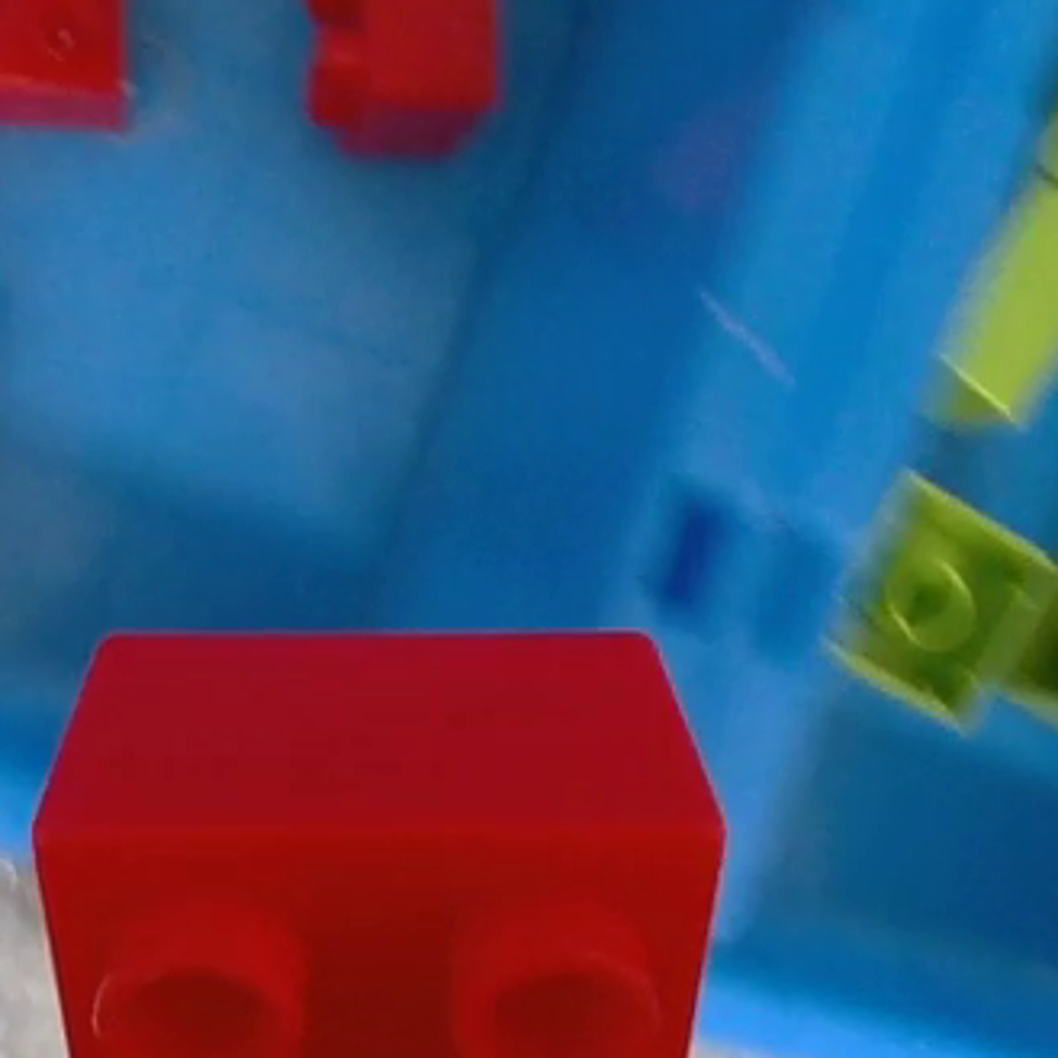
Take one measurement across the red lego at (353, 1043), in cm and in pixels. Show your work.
True size ≈ 3.0 cm
Opposite edges: (72, 1043), (686, 1043)
Apparent size = 686 - 72 = 614 px
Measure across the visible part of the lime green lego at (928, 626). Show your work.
True size ≈ 3.2 cm
Opposite edges: (894, 689), (987, 520)
Apparent size = √((987 - 894)² + (689 - 520)²) = 193 px
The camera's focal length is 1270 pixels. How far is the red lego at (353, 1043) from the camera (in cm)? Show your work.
Depth = focal length · true size / apparent size = 1270 · 3.0 / 614 = 6.2 cm
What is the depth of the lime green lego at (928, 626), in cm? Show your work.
Depth = focal length · true size / apparent size = 1270 · 3.2 / 193 = 21.1 cm
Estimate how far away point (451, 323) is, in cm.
21.3
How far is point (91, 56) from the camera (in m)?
0.180
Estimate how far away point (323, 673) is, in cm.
6.6
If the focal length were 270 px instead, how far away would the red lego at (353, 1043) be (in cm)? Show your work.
Depth = focal length · true size / apparent size = 270 · 3.0 / 614 = 1.3 cm
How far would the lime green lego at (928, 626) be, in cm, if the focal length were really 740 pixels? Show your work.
Depth = focal length · true size / apparent size = 740 · 3.2 / 193 = 12.3 cm
